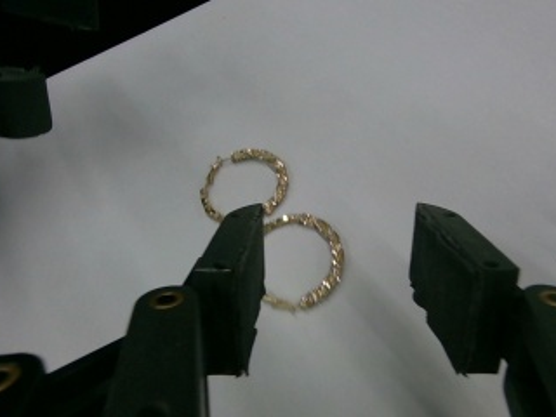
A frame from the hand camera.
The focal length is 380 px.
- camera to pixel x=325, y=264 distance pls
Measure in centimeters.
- About 15.3 centimeters.
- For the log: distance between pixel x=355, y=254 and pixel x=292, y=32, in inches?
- About 7.0 inches.
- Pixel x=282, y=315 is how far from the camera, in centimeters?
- About 14.5 centimeters.
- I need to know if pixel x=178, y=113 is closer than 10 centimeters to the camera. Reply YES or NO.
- NO.
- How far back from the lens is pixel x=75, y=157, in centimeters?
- About 23.1 centimeters.
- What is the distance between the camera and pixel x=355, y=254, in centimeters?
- About 15.2 centimeters.
